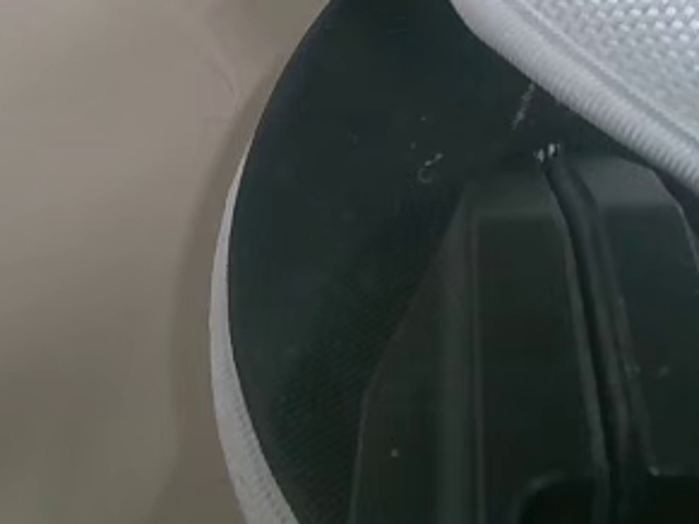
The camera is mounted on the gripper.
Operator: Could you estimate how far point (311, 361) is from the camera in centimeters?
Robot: 9.7 cm.
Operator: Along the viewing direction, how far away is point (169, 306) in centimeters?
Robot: 11.4 cm.
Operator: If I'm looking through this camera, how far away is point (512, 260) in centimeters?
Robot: 6.7 cm.
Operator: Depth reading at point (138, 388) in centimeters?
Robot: 10.8 cm.
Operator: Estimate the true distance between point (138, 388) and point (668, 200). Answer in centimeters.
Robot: 6.2 cm.
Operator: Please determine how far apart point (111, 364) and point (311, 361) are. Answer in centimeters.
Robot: 2.6 cm.
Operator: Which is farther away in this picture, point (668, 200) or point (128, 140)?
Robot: Point (128, 140).
